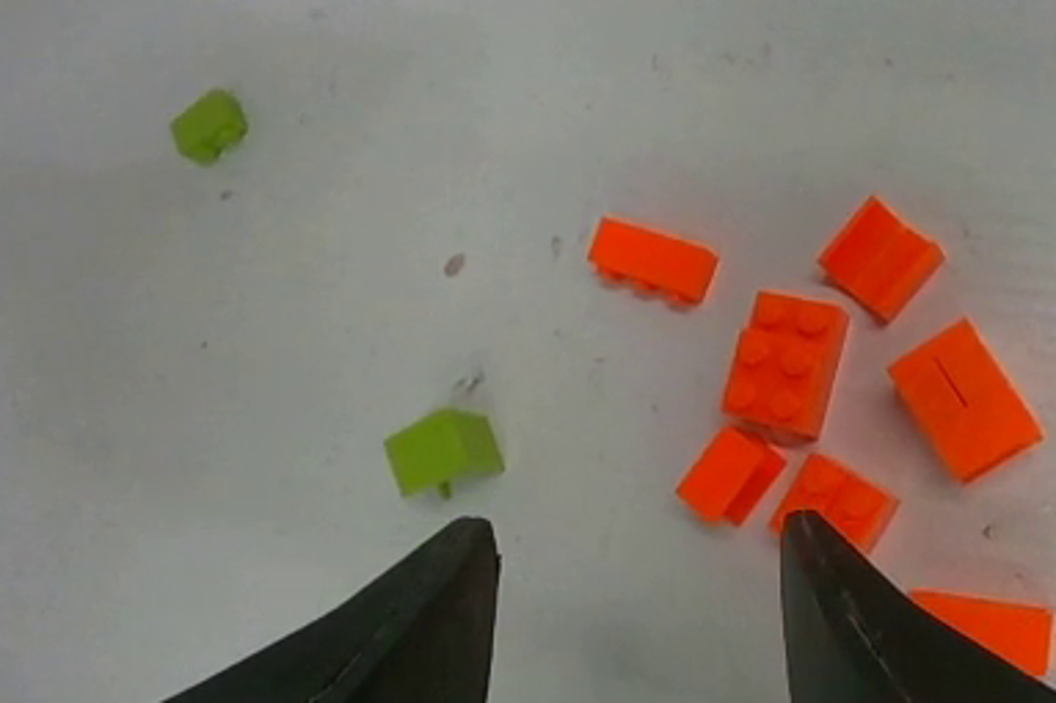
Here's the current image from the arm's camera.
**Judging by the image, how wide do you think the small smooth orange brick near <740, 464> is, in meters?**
0.014 m

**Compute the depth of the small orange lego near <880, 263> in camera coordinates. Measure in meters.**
0.198 m

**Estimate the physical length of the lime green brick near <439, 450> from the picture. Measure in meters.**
0.021 m

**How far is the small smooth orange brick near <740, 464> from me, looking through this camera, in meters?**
0.193 m

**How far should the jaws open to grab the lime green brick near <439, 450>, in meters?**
0.014 m

